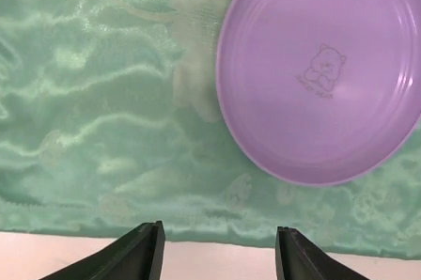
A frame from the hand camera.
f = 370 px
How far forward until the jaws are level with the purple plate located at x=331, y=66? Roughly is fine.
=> 0.20 m.
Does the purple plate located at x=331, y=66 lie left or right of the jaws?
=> Right.
